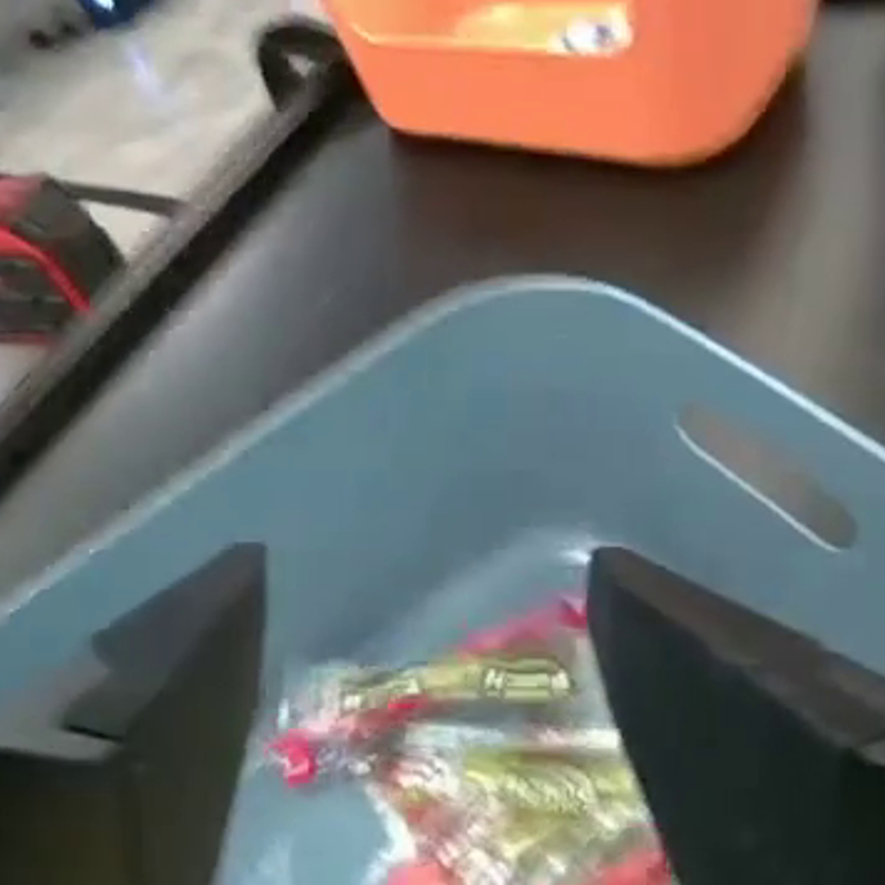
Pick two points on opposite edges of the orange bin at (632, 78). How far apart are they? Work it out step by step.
Actual size: about 23.9 cm
Edges: (361, 79), (784, 79)
Size in the image = 784 - 361 = 423 px
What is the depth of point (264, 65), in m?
0.659
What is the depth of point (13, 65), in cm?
323.0
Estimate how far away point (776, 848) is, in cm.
6.6
